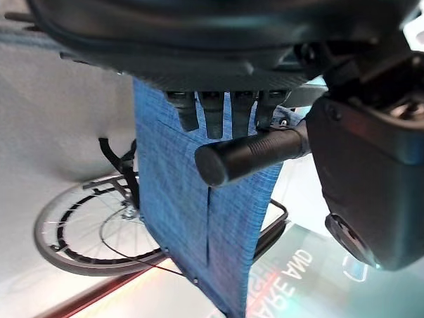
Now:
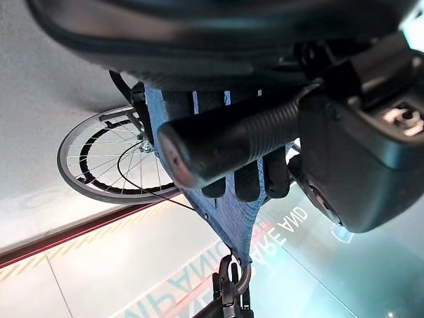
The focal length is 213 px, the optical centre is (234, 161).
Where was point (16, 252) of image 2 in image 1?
out of view
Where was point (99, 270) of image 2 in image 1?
out of view
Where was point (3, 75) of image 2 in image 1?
out of view
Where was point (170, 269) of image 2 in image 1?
out of view
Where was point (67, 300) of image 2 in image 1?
out of view
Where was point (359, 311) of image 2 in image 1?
out of view
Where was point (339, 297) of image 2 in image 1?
out of view
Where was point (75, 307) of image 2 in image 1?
out of view
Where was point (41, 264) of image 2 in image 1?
out of view
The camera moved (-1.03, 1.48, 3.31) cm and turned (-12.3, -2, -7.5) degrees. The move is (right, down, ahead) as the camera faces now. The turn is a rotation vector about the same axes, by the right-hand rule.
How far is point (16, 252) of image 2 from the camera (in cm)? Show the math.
Same point in image 1: out of view, so can't triangulate
Estimated depth ~ 99.2 cm
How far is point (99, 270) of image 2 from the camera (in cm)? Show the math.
Same point in image 1: out of view, so can't triangulate
Estimated depth ~ 102.8 cm
